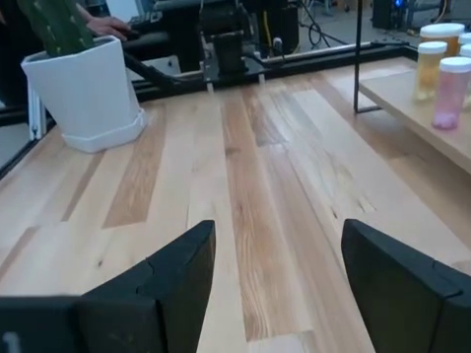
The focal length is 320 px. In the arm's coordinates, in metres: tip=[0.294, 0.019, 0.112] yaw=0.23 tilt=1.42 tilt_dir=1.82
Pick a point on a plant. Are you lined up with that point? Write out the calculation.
Plant: at (89, 94)
Where the gripper would land if it went straight down: below the image
Offset right in the image ≈ -0.236 m
Offset up in the image ≈ 0.354 m
Image right, in the arm's axes = (cos(yaw), sin(yaw)) = (cos(0.23), sin(0.23)) = (0.974, 0.228)
Image up, in the arm's axes = (-sin(yaw), cos(yaw)) = (-0.228, 0.974)
Move = offset right × image right + offset up × image up = -0.236 × (0.974, 0.228) + 0.354 × (-0.228, 0.974) = (-0.311, 0.291) m
Target = tip + move = (0.294, 0.019) + (-0.311, 0.291) = (-0.017, 0.310) m
Distance to move = √((-0.311)² + 0.291²) = 0.426 m
Lined up (within 0.02 m)? 0.426 ≥ 0.02, so no
